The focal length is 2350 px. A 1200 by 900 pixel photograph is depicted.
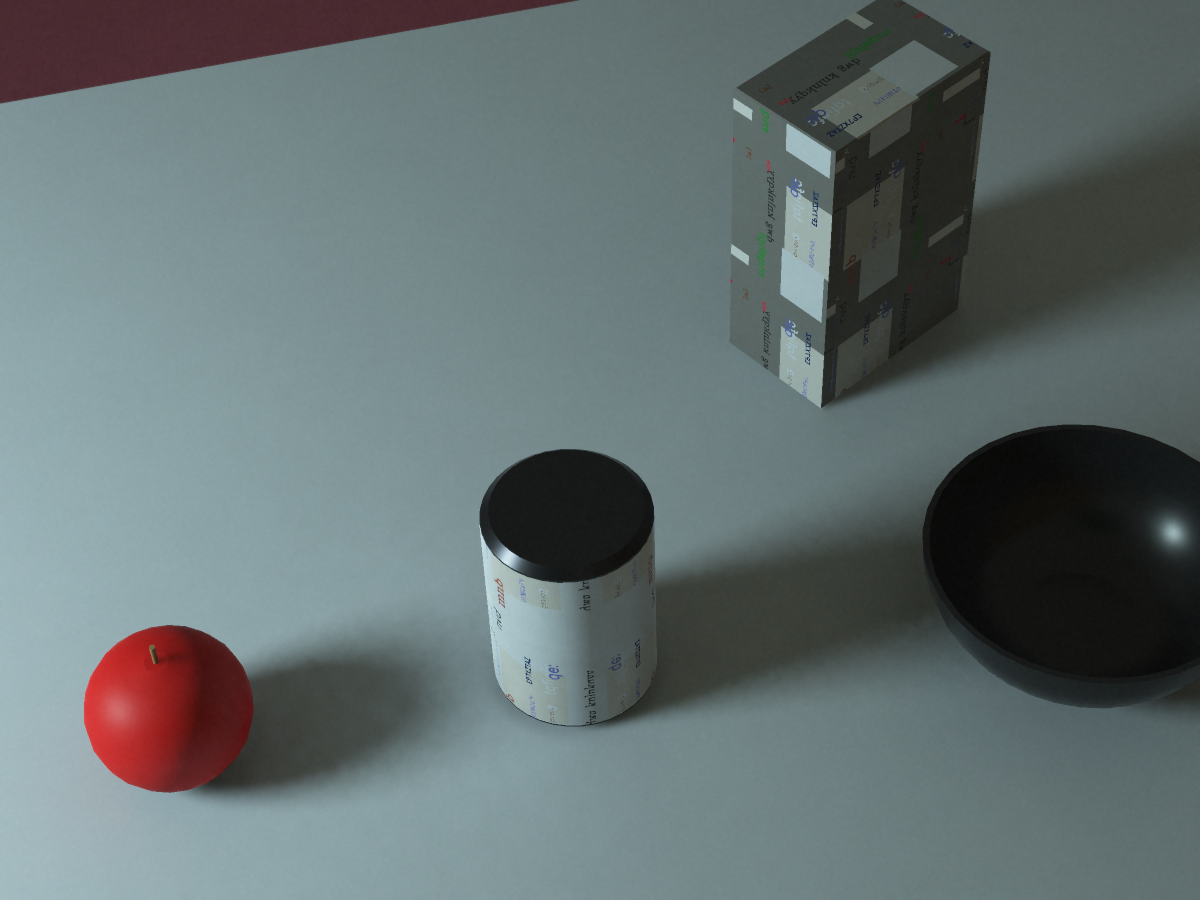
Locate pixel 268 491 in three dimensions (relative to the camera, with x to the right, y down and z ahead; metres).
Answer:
(-0.162, 0.020, 1.148)

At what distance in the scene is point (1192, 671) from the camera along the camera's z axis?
3.260ft

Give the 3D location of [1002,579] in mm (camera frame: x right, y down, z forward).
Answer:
(187, 60, 1090)

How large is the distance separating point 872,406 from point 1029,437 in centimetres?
11.2

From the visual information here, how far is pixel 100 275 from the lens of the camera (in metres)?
1.256

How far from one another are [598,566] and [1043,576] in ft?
0.791

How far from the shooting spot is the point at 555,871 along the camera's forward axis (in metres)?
0.998

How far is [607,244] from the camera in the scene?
1.261 metres

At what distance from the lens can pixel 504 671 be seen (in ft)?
3.412

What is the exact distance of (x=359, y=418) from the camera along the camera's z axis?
1.180m

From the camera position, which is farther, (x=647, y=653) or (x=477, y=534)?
(x=477, y=534)

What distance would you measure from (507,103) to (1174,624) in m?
0.501

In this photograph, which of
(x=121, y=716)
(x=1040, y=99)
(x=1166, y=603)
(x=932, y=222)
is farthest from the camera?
(x=1040, y=99)

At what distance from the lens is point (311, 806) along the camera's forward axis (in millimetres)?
1024

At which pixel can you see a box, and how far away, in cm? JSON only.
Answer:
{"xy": [853, 195], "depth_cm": 108.2}

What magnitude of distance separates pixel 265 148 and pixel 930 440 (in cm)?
42.1

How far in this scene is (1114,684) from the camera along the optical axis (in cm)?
98.6

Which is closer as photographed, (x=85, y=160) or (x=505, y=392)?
(x=505, y=392)
